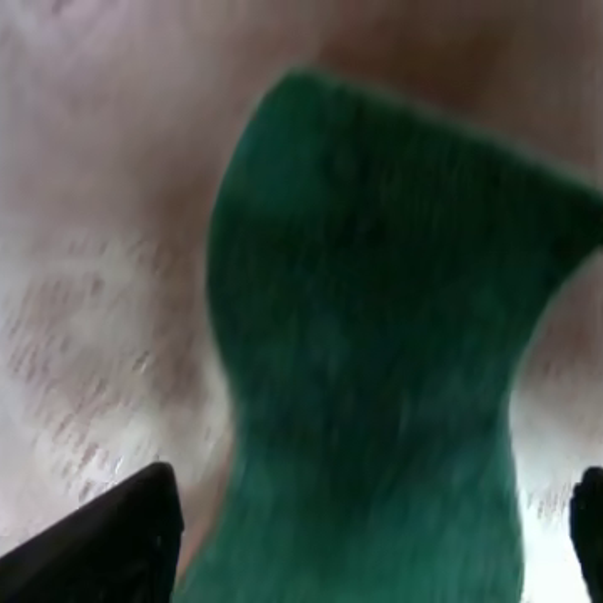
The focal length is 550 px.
My hand camera: how far up or down to the sponge at (x=374, y=335) from my aim? (Unit: millimeters)
23 mm up.
Along the approach direction, how far is the sponge at (x=374, y=335) past the fingertips? (Unit: millimeters)
16 mm.
